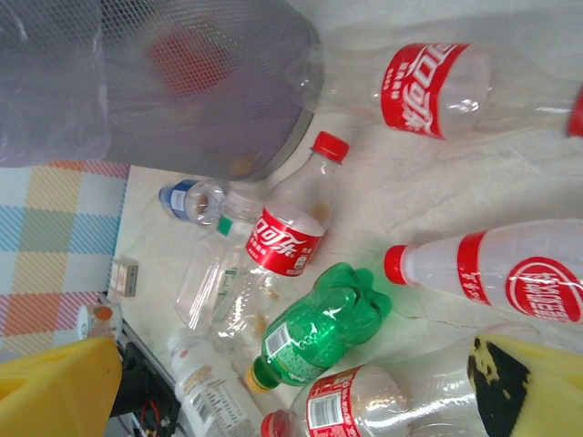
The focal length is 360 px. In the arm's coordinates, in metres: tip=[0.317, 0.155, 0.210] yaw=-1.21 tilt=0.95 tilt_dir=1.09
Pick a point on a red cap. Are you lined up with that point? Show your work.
Red cap: at (329, 145)
Going straight down, the gripper lands at: (501, 313)
Offset right in the image ≈ -0.107 m
Offset up in the image ≈ 0.139 m
Image right, in the arm's axes = (cos(yaw), sin(yaw)) = (cos(-1.21), sin(-1.21)) = (0.353, -0.936)
Image up, in the arm's axes = (-sin(yaw), cos(yaw)) = (0.936, 0.353)
Move = offset right · image right + offset up · image up = -0.107 · (0.353, -0.936) + 0.139 · (0.936, 0.353) = (0.092, 0.149) m
New position = tip + move = (0.317, 0.155) + (0.092, 0.149) = (0.409, 0.304) m
Length of the move = √(0.092² + 0.149²) = 0.175 m
Lined up (within 0.02 m)? 0.175 ≥ 0.02, so no
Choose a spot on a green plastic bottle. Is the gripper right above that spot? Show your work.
Green plastic bottle: at (341, 314)
Going straight down, the gripper lands at: (501, 313)
Offset right in the image ≈ -0.095 m
Offset up in the image ≈ -0.002 m
Image right, in the arm's axes = (cos(yaw), sin(yaw)) = (cos(-1.21), sin(-1.21)) = (0.353, -0.936)
Image up, in the arm's axes = (-sin(yaw), cos(yaw)) = (0.936, 0.353)
Move = offset right · image right + offset up · image up = -0.095 · (0.353, -0.936) + (-0.002) · (0.936, 0.353) = (-0.035, 0.088) m
New position = tip + move = (0.317, 0.155) + (-0.035, 0.088) = (0.282, 0.243) m
Length of the move = √((-0.035)² + 0.088²) = 0.095 m
Lined up (within 0.02 m)? 0.095 ≥ 0.02, so no
